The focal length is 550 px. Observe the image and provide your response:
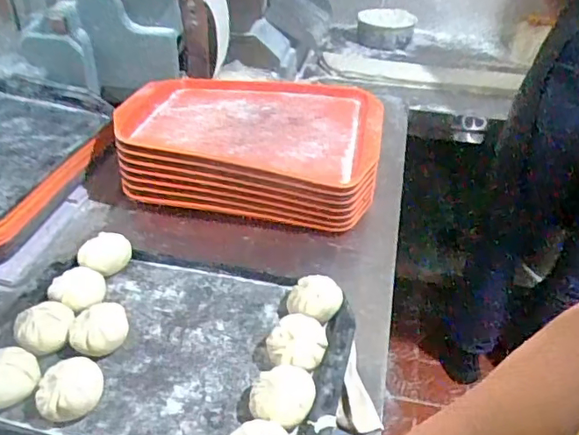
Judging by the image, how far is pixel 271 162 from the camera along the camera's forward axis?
84.3 centimetres

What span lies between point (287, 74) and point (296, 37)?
94mm

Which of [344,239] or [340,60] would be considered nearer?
[344,239]

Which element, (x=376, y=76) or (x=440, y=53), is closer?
(x=376, y=76)

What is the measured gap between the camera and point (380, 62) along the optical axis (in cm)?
145.2

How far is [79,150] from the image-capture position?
896 millimetres

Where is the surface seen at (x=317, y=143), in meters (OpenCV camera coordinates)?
(0.045, -0.121, 0.898)

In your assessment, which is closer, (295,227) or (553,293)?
(295,227)

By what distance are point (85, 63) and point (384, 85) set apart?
700 mm

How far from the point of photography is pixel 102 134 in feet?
3.164

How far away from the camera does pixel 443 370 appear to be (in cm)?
152.3

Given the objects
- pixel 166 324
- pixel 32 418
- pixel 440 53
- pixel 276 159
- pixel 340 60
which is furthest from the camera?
pixel 440 53

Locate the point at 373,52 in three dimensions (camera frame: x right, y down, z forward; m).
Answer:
(0.231, -0.456, 1.513)

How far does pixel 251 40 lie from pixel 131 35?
0.294 metres

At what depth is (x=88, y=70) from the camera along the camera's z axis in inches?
40.65

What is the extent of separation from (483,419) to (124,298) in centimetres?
53.6

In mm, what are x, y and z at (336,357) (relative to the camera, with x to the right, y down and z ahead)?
(54, 160, 627)

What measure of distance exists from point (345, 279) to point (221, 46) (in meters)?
0.611

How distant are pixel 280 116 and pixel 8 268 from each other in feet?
1.605

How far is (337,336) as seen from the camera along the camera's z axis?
0.654 meters

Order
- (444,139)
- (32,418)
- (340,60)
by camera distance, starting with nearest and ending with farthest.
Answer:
(32,418) < (444,139) < (340,60)

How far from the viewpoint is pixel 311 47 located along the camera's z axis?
1.377 metres

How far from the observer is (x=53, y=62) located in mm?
1039
